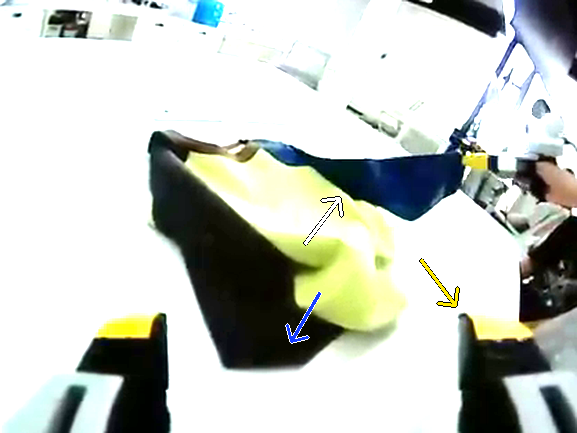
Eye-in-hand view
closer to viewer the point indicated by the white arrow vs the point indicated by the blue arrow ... the point indicated by the blue arrow
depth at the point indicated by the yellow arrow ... 30.8 centimetres
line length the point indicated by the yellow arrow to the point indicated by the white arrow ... 20.2 centimetres
